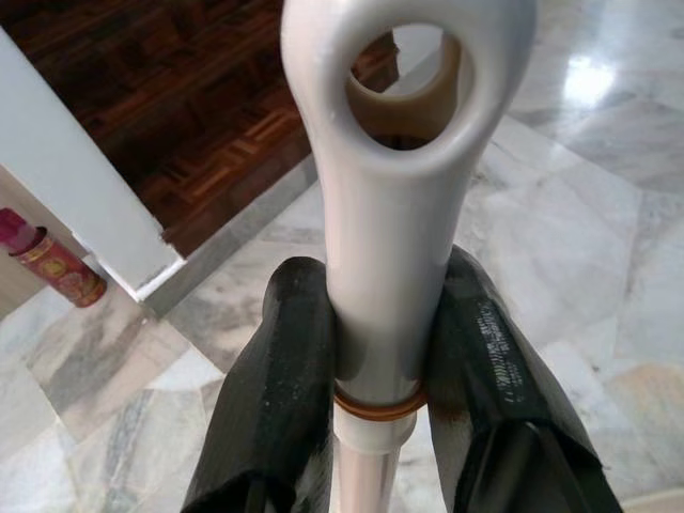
- the surface at x=496, y=331 camera range (centimetres): 6.8
- the surface at x=409, y=389 distance to camera (centimetres): 9.1
- the surface at x=206, y=291 or the surface at x=388, y=467 nearer camera: surface at x=388, y=467
- estimated 3D distance, the surface at x=564, y=154 to the surface at x=496, y=331 (centimetres): 124.5
- the surface at x=359, y=333 camera range (centimetres): 7.8
- sensor-to-surface at x=564, y=154 distance (centimetres): 114.5
